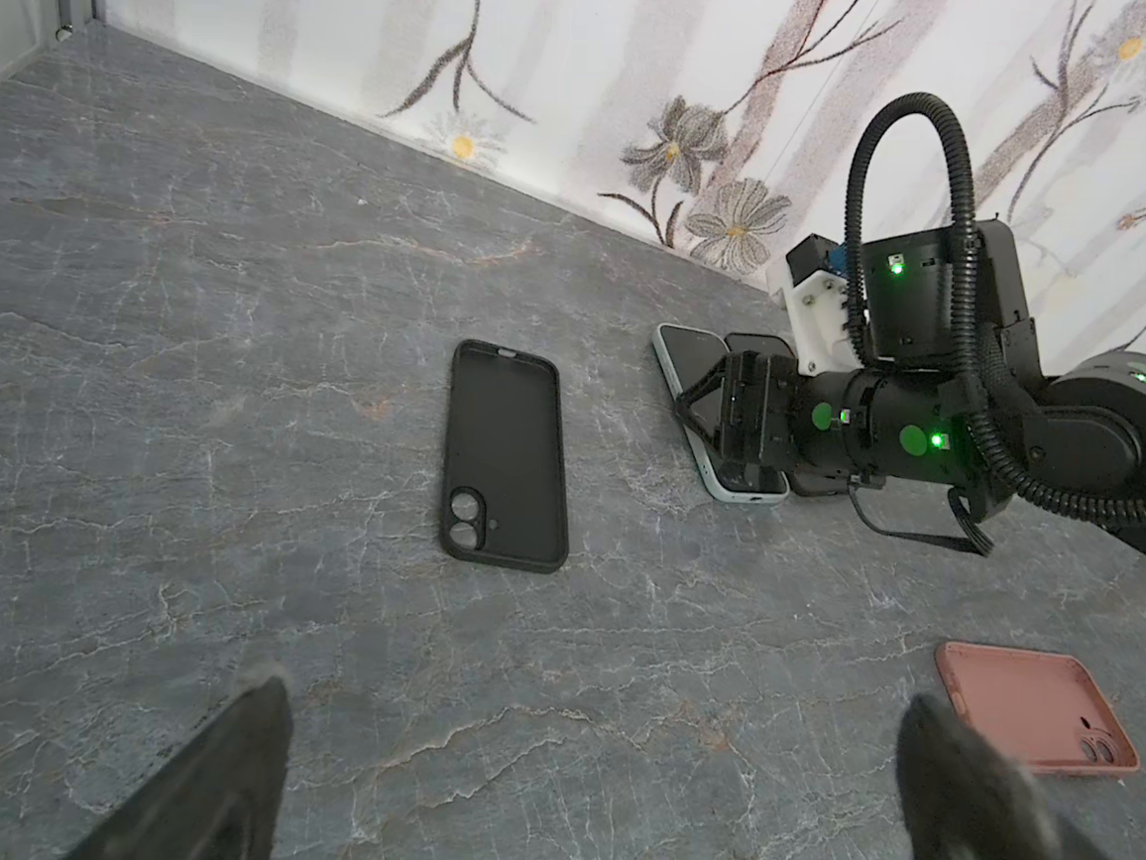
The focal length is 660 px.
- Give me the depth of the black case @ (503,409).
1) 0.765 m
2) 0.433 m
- 2)
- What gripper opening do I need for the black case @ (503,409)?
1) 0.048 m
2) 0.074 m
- 2)
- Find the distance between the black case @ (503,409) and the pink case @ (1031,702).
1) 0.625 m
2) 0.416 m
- 2)
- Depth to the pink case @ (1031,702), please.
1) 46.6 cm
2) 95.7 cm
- 1)
